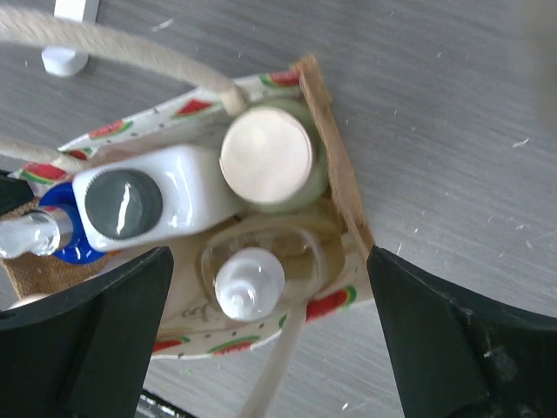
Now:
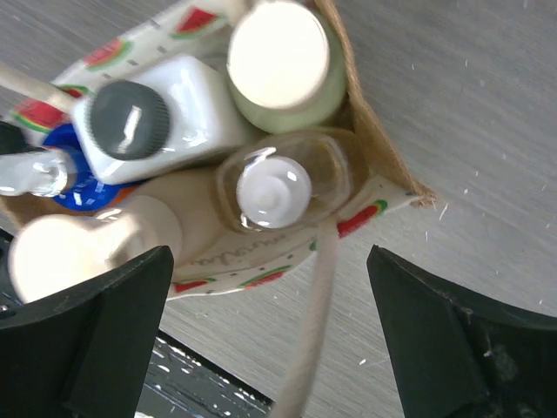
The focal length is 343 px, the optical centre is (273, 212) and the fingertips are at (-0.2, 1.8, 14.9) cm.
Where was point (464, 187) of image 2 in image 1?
[414, 227]
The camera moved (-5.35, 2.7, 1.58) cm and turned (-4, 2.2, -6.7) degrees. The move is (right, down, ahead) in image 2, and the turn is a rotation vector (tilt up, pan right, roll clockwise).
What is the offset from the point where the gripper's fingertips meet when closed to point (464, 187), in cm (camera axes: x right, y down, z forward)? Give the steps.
Same point in image 1: (414, 227)
Lens distortion: small
With the camera's turn undone = (414, 227) rotated by (4, -2.2, 6.7) degrees = (397, 218)
Parallax in x = 397 - 464 = -67 px
Pixels from centre = 397 - 273 = 124 px
Depth = (focal length * move right - pixels from centre * move ahead) / parallax = (343 * (-5.35) - 124 * 1.58) / (-67) = (-1835.05 - 195.92) / (-67) = -2030.97 / (-67) = 30.3 cm
Right of the camera ≈ 17.0 cm
Down from the camera ≈ -2.3 cm
From the fingertips = (right, down, depth) - fingertips = (17.0, -2.3, 30.3) - (-0.2, 1.8, 14.9) = (17.2, -4.1, 15.4) cm
Between the fingers? no
